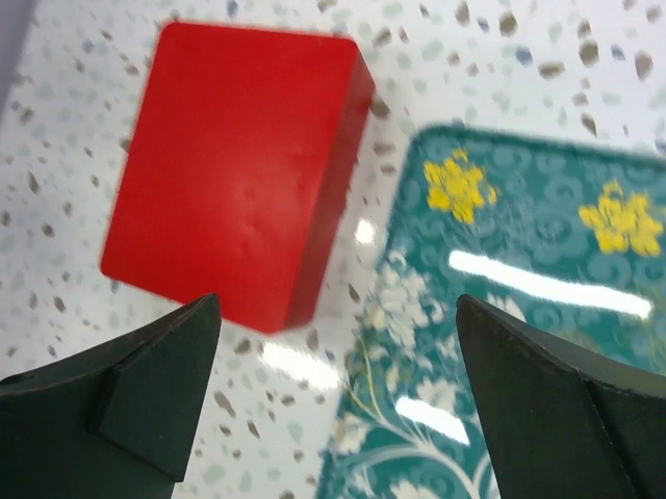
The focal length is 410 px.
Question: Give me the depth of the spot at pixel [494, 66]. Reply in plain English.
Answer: The camera is 35.4 centimetres from the spot at pixel [494, 66].

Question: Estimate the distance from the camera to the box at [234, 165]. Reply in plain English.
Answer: 34.3 centimetres or so.

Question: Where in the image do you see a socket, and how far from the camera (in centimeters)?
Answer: I don't see the socket anywhere in the frame.

